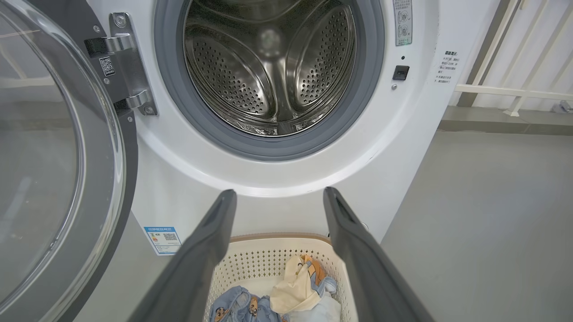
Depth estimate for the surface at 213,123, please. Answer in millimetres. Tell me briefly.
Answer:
360 millimeters.
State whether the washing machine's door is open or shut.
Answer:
The washing machine's door is open.
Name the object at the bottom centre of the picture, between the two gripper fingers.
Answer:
A laundry basket with clothes
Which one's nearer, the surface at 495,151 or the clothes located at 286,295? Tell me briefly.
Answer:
The clothes located at 286,295, I think.
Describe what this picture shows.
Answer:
A gripper is held in front of a white front-loading washing machine, with a pale basket of clothes on the grey floor below it.
